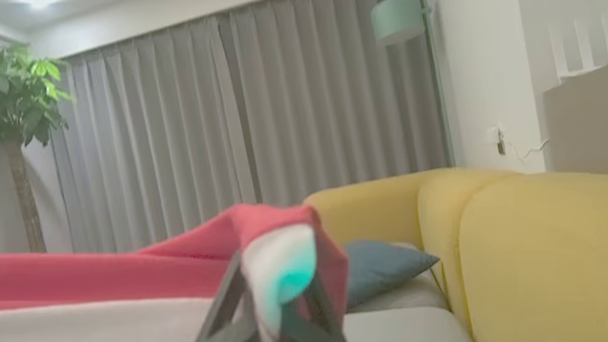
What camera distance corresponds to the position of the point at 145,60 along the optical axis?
3.908 metres

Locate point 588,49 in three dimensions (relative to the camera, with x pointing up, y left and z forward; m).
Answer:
(0.343, -0.806, 1.505)

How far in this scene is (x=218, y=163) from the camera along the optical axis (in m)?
3.827

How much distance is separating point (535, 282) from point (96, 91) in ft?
12.789

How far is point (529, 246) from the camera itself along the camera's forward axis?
0.750 meters

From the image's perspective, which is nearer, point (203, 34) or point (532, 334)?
point (532, 334)

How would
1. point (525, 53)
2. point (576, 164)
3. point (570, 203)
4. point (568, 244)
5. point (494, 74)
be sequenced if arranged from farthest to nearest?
point (494, 74)
point (525, 53)
point (576, 164)
point (570, 203)
point (568, 244)

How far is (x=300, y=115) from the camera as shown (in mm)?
3770

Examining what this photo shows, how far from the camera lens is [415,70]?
364.9 centimetres

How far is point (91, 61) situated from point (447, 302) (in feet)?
11.328

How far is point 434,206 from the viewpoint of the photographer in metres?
1.798

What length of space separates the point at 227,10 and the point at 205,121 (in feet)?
2.754

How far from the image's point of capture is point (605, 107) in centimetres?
116.1

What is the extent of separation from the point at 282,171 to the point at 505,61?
216.2 centimetres

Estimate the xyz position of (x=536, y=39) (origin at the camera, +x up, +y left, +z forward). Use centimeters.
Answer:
(39.0, -69.6, 158.9)

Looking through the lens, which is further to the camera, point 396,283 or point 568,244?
point 396,283

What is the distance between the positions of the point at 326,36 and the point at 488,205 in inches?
112.07

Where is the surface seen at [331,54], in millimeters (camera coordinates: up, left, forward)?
(842, -191, 3748)

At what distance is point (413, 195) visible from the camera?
8.766 ft

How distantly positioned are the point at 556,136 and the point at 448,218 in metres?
0.381

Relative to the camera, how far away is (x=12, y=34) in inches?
145.83

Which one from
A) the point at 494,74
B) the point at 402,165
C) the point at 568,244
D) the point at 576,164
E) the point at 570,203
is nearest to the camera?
the point at 568,244

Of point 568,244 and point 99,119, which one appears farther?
point 99,119
